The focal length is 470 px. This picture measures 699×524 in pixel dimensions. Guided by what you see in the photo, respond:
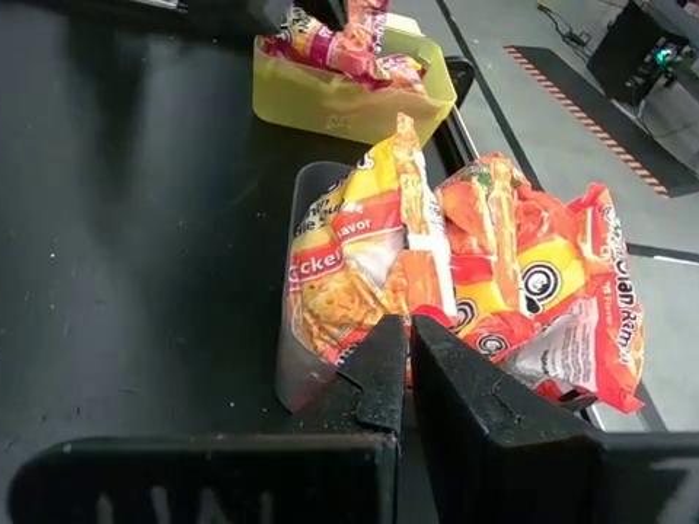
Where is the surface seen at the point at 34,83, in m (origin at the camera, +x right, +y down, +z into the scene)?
(-0.247, -0.140, 0.380)

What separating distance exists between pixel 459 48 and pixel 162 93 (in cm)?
273.0

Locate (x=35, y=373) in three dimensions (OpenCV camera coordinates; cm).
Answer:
(-15.9, 5.7, 24.7)

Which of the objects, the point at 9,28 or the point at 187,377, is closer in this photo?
the point at 187,377

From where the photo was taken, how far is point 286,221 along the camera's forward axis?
363 mm

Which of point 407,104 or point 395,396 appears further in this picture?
point 407,104

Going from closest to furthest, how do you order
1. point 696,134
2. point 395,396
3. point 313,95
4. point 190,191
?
point 395,396, point 190,191, point 313,95, point 696,134

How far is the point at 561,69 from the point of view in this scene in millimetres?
3018

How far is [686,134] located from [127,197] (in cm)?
340.3

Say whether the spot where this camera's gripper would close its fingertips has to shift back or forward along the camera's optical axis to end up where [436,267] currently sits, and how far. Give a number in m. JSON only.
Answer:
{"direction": "forward", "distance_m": 0.112}

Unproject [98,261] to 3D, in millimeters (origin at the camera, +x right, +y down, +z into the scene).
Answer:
(-154, 0, 297)

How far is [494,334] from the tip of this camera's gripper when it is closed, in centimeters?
11.6

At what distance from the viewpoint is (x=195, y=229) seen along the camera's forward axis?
0.33 m

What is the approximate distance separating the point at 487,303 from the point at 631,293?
0.09m

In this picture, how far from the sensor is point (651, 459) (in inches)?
1.32

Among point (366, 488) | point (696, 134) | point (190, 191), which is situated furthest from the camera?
point (696, 134)

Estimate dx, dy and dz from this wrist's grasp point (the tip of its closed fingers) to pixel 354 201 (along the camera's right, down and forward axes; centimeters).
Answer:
(-1.3, -4.9, 13.6)

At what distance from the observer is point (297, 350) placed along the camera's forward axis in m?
0.23

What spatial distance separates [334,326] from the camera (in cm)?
23.3

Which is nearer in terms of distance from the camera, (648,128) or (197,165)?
(197,165)

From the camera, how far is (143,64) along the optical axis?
0.44 m

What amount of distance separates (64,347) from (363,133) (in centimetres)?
30.0

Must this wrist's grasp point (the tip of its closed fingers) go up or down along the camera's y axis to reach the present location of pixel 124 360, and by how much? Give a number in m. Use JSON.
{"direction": "down", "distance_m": 0.036}

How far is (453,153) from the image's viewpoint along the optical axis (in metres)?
0.47

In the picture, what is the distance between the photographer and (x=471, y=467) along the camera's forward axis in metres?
0.06

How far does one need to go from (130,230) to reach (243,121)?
0.16m

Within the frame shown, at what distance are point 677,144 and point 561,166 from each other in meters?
1.10
